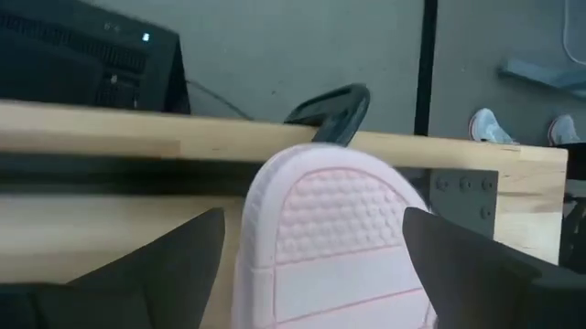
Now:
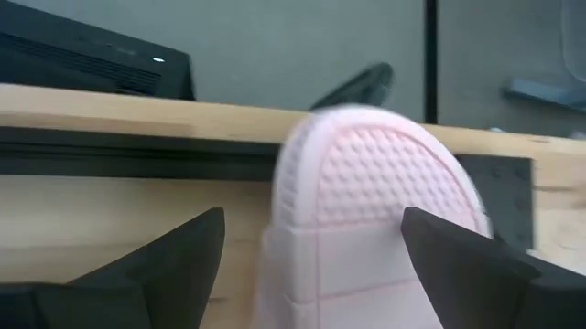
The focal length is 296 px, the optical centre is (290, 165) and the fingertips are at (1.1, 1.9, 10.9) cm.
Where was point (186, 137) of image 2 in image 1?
[172, 157]
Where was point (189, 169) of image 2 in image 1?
[176, 184]
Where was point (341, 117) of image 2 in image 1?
[303, 161]
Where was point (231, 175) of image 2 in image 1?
[214, 189]
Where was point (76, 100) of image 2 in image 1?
[72, 121]
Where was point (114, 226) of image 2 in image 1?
[109, 234]
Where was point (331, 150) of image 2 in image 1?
[292, 195]
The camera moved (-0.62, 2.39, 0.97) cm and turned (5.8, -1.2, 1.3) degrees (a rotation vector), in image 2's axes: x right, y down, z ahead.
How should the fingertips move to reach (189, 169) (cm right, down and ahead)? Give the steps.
In image 1: (176, 184)
Lens distortion: small
Corrected for the turn = (176, 184) rotated by (-5.8, 1.2, -1.3) degrees = (183, 217)
Disparity in y = 217 - 169 = 48 px
Pixels from centre = 217 - 165 = 52 px
Depth = (focal length · move down - pixels from centre · move ahead) / disparity = (296 · 2.39 - 52 · 0.97) / 48 = (707.44 - 50.44) / 48 = 657 / 48 = 13.7 cm
Right of the camera = (x - centre x) · depth / focal length = (189 - 290) · 13.7 / 296 = -4.7 cm
Down from the camera = (y - centre y) · depth / focal length = (169 - 165) · 13.7 / 296 = 0.2 cm
From the fingertips = (right, down, depth) - fingertips = (-4.7, 0.2, 13.7) - (1.1, 1.9, 10.9) = (-5.8, -1.7, 2.8) cm
Between the fingers? no
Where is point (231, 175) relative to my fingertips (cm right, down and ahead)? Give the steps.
In image 1: (214, 189)
Lens distortion: small
Corrected for the turn = (214, 189) rotated by (-5.8, 1.2, -1.3) degrees = (220, 221)
Disparity in y = 221 - 175 = 46 px
Pixels from centre = 221 - 165 = 56 px
Depth = (focal length · move down - pixels from centre · move ahead) / disparity = (296 · 2.39 - 56 · 0.97) / 46 = (707.44 - 54.32) / 46 = 653.12 / 46 = 14.2 cm
Right of the camera = (x - centre x) · depth / focal length = (231 - 290) · 14.2 / 296 = -2.8 cm
Down from the camera = (y - centre y) · depth / focal length = (175 - 165) · 14.2 / 296 = 0.5 cm
From the fingertips = (right, down, depth) - fingertips = (-2.8, 0.5, 14.2) - (1.1, 1.9, 10.9) = (-3.9, -1.4, 3.3) cm
Between the fingers? no
